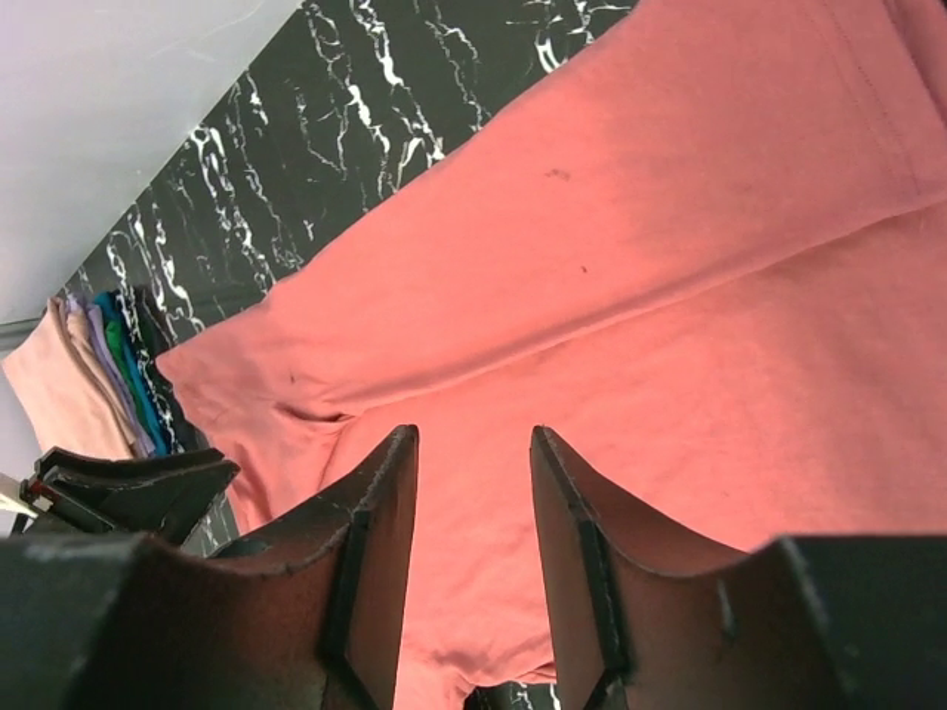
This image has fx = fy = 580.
Is the gripper more to the left than the cloth seen at 678,262 is?
Answer:
yes
